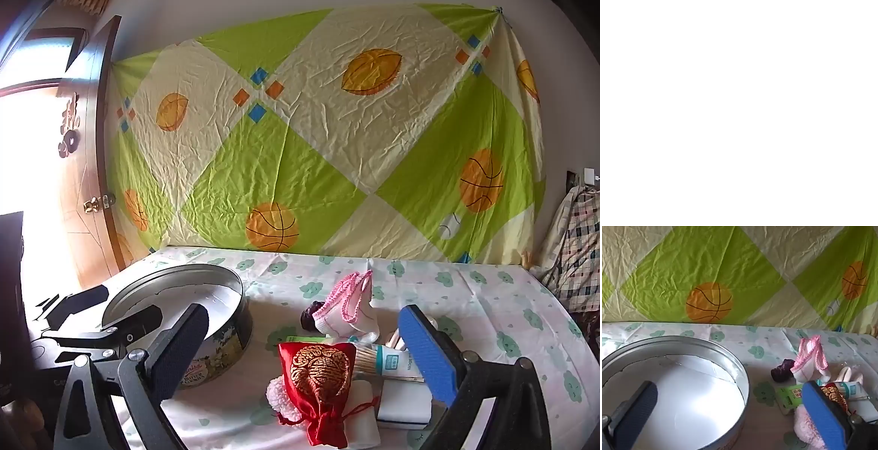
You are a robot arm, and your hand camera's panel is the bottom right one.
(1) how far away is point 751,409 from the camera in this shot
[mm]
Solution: 284 millimetres
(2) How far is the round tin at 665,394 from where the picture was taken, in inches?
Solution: 11.1 inches
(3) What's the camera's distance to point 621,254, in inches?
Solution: 15.8 inches
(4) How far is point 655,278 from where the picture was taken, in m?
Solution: 0.460 metres
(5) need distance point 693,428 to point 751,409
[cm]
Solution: 10.6 centimetres
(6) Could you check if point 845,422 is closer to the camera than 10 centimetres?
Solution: Yes
